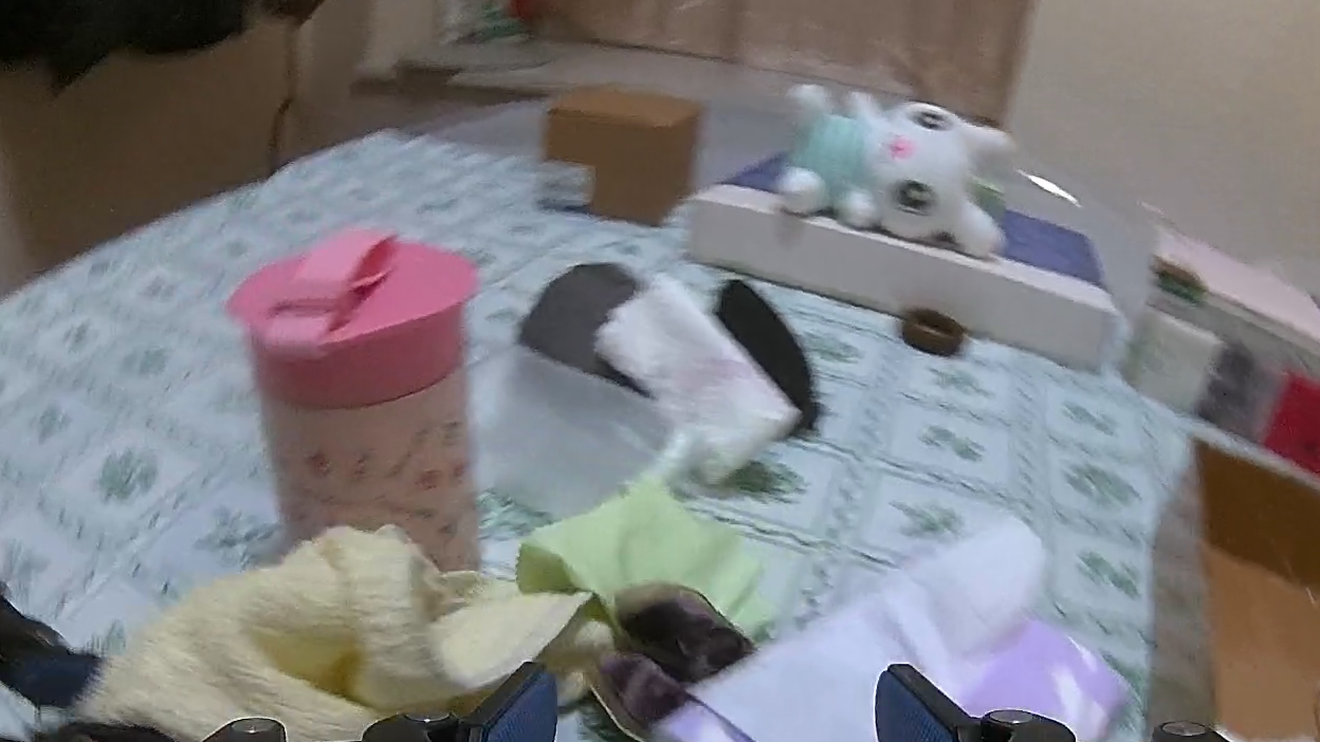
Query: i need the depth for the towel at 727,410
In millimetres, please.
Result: 389 mm
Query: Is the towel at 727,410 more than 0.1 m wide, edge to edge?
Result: nope
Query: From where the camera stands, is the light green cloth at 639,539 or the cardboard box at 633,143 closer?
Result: the light green cloth
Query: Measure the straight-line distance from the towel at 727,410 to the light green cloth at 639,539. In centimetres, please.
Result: 10.1 cm
